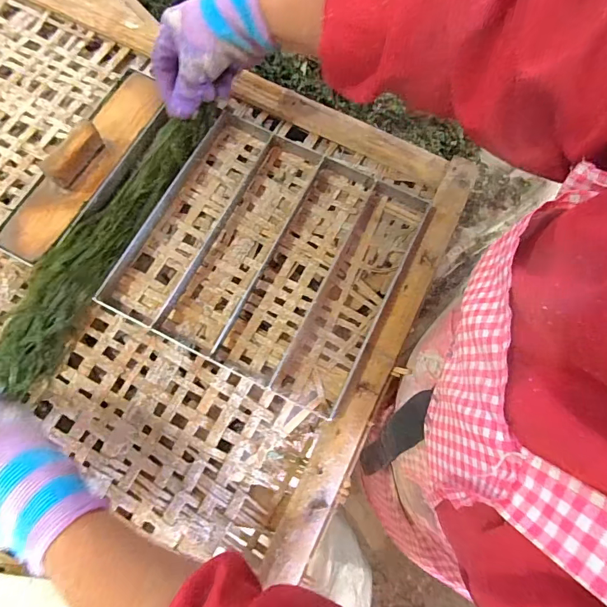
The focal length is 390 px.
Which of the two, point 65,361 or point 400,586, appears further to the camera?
point 400,586

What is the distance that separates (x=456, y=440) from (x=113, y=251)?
33.5cm

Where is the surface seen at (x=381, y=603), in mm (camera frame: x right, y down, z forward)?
(221, 856, 1124)

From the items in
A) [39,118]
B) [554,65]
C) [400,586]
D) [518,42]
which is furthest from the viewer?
[400,586]

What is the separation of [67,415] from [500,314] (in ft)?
1.186

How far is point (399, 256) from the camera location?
41.4cm

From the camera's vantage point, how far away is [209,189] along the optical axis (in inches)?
16.58

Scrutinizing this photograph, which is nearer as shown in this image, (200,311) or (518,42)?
(518,42)

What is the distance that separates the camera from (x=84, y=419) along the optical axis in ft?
1.162

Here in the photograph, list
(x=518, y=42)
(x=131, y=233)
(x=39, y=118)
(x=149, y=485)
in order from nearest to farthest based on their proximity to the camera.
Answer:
(x=518, y=42) < (x=149, y=485) < (x=131, y=233) < (x=39, y=118)

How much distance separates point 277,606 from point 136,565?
0.086 m

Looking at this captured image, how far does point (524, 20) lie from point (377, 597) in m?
1.349

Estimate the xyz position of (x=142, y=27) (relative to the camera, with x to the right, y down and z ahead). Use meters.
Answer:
(-0.194, -0.334, 0.475)

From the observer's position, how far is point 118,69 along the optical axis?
0.467 meters

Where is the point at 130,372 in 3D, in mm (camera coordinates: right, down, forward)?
(-159, 64, 363)

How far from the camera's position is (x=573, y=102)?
218mm

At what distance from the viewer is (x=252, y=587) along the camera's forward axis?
0.255 metres

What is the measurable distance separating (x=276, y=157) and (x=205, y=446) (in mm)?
304

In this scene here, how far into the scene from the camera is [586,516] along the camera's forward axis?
14.2 cm

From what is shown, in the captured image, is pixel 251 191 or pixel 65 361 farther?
pixel 251 191

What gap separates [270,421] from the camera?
0.361 m

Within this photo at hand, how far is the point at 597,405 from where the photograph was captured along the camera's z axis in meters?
0.150

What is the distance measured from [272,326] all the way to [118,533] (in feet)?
0.663
